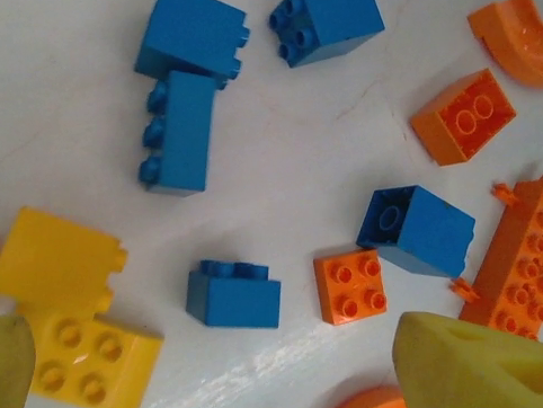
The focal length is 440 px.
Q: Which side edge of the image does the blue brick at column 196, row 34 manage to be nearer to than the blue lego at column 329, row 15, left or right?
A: left
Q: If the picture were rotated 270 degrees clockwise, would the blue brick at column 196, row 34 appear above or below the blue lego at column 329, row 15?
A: below
